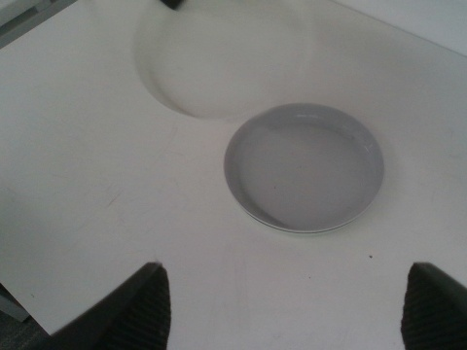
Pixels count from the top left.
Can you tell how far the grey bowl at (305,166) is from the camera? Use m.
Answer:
0.521 m.
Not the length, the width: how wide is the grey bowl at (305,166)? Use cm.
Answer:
18.5 cm.
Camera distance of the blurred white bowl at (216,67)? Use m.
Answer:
0.618 m.
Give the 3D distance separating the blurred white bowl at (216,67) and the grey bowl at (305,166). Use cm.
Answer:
20.7 cm.
